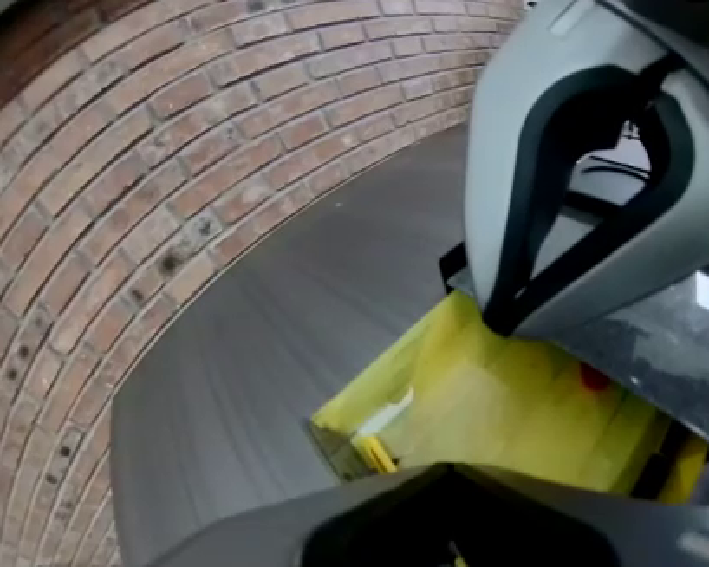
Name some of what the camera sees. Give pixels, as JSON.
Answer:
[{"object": "red brick wall", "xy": [132, 156]}]

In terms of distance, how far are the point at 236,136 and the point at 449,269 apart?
0.525m

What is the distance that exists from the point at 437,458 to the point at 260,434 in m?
0.176

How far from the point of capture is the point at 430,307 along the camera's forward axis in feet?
0.844

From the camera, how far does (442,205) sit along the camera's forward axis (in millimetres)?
397

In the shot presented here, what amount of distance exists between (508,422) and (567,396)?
4.7 cm

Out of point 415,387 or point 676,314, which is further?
point 415,387

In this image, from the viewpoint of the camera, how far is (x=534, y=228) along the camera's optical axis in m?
0.078

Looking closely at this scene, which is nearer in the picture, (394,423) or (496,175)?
(496,175)

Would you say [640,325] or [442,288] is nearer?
[640,325]

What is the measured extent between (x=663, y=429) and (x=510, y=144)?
7.50 inches

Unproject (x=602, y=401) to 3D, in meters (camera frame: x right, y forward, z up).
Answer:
(0.161, 0.111, -0.074)

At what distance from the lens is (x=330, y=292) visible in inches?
13.73

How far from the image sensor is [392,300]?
11.30 inches

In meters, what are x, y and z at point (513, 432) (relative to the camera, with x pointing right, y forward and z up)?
(0.101, 0.131, -0.097)

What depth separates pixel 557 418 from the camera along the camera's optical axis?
121mm

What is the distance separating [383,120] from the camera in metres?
0.654

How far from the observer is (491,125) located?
0.074 m
